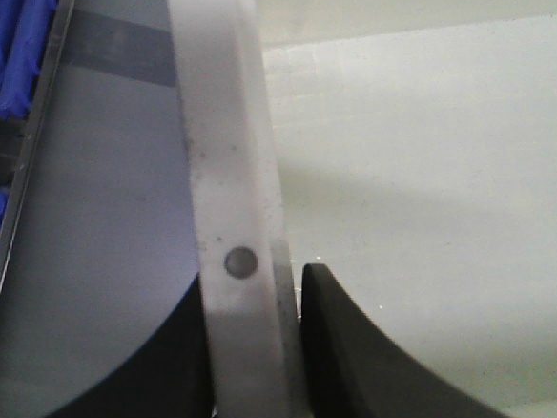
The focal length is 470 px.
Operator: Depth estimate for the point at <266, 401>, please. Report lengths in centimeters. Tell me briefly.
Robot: Relative to the camera, the point at <266, 401> sits at a depth of 8.8 centimeters.
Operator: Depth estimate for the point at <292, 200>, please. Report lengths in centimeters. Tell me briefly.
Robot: Relative to the camera, the point at <292, 200> sits at a depth of 30.5 centimeters.
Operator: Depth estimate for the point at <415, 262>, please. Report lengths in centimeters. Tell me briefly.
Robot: Relative to the camera, the point at <415, 262> sits at a depth of 30.1 centimeters.
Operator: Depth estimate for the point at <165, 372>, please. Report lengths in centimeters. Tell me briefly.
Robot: Relative to the camera, the point at <165, 372> sits at a depth of 7.4 centimeters.
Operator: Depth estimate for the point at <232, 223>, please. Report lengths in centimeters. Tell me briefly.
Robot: Relative to the camera, the point at <232, 223> sits at a depth of 8.3 centimeters.
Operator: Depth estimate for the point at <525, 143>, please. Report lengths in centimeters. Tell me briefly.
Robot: Relative to the camera, the point at <525, 143> sits at a depth of 31.1 centimeters.
